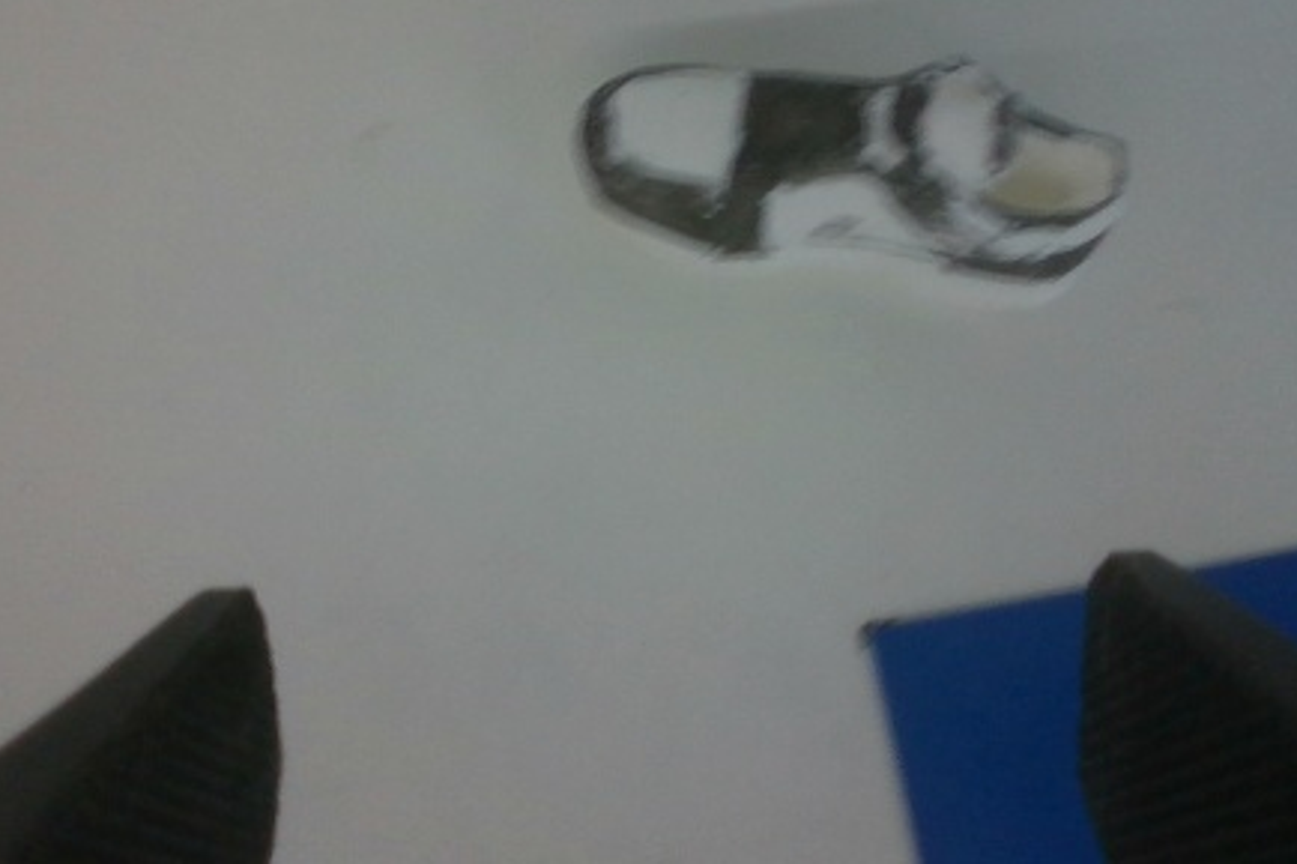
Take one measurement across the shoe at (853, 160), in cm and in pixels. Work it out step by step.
Physical size ≈ 16.7 cm
Opposite edges: (577, 137), (1125, 183)
Size in the image = sqrt((1125 - 577)^2 + (183 - 137)^2) = 550 px
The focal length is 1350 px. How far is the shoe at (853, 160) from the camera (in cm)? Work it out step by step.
Depth = focal length * physical size / size in the image = 1350 * 16.7 / 550 = 41.0 cm
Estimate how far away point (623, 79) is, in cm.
41.5
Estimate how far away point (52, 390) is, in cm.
38.1
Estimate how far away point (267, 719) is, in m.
0.113
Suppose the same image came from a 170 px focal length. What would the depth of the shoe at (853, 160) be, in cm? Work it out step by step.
Depth = focal length * physical size / size in the image = 170 * 16.7 / 550 = 5.2 cm
